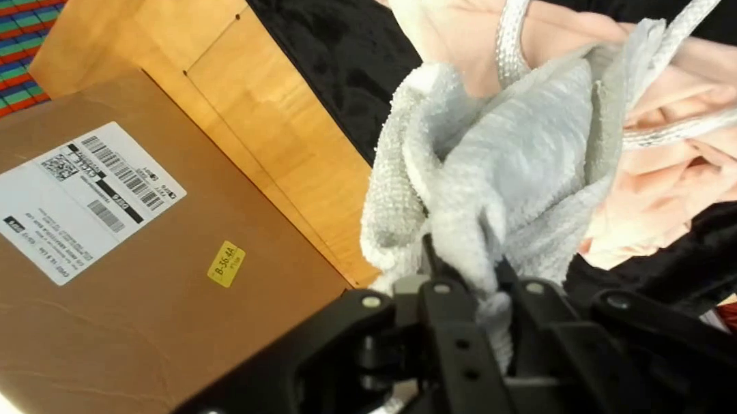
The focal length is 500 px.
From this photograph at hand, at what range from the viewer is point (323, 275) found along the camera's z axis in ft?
1.885

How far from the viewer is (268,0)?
44.8cm

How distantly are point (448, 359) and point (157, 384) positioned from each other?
37.1 cm

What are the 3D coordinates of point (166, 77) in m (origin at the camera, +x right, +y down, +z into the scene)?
(-0.222, -0.143, 0.549)

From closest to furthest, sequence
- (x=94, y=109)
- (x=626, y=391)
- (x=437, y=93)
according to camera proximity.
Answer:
(x=626, y=391)
(x=437, y=93)
(x=94, y=109)

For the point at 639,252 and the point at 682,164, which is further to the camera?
the point at 639,252

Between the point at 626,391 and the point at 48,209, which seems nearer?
the point at 626,391

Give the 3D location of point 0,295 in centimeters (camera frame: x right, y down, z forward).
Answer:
(-26.1, 6.3, 35.7)

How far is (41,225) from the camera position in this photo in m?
0.399

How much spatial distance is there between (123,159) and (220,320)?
0.180 meters

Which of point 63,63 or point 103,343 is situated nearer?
point 103,343

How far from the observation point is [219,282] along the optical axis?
1.576 feet

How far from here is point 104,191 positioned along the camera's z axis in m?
0.448

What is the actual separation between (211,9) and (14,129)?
0.664 feet

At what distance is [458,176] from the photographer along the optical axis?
15.1cm

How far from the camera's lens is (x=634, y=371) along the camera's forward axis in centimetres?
9.1

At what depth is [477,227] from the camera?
14.0 cm

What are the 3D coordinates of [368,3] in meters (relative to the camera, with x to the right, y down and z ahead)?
(0.000, -0.170, 0.414)

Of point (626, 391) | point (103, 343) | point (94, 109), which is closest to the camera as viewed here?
point (626, 391)

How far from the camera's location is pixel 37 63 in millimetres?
628

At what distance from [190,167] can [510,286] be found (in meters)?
0.457

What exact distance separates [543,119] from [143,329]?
0.367 m

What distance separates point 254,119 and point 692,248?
0.423 metres
